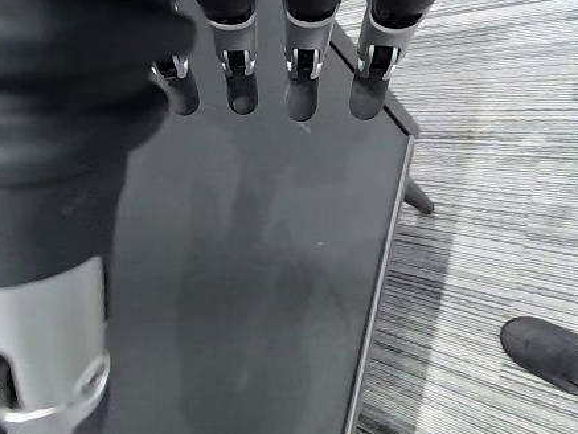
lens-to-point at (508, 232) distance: 594 millimetres.
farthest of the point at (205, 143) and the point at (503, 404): The point at (503, 404).
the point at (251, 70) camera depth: 171 millimetres.
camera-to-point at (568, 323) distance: 533 millimetres.
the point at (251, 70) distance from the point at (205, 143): 78 millimetres.
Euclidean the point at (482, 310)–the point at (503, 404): 117 millimetres.
